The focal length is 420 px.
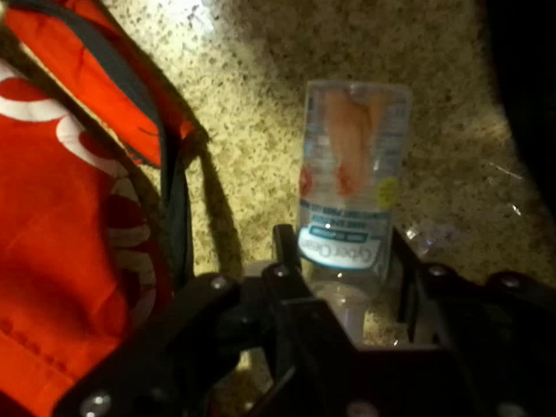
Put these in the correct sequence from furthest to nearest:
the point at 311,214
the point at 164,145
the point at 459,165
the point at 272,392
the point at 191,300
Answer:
1. the point at 459,165
2. the point at 164,145
3. the point at 311,214
4. the point at 191,300
5. the point at 272,392

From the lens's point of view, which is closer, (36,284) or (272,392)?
(272,392)

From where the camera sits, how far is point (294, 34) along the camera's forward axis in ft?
0.678

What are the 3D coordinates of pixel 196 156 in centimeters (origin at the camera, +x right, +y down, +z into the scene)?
(-4.4, -2.8, 22.9)

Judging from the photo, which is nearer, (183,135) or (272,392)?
(272,392)

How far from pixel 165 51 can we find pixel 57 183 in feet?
0.280

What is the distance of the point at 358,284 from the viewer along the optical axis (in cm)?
14.4

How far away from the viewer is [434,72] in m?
0.208

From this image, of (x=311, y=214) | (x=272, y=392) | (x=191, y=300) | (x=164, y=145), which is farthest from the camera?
(x=164, y=145)

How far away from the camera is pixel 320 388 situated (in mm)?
75

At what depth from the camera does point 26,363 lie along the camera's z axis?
0.156 m

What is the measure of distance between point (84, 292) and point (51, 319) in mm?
17

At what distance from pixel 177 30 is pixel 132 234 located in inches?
4.29

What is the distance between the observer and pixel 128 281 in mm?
235

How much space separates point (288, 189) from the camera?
232 mm

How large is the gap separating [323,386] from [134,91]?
162 mm

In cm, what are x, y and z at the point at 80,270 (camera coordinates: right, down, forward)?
(-8.3, 2.6, 17.5)

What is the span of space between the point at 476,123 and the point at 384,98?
0.108 meters

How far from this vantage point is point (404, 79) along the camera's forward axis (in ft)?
0.687

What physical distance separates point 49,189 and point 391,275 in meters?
0.141

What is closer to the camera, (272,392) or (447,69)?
(272,392)

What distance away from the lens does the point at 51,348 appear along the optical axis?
161 millimetres

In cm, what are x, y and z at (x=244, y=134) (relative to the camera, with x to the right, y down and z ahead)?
(-1.8, -3.9, 22.4)
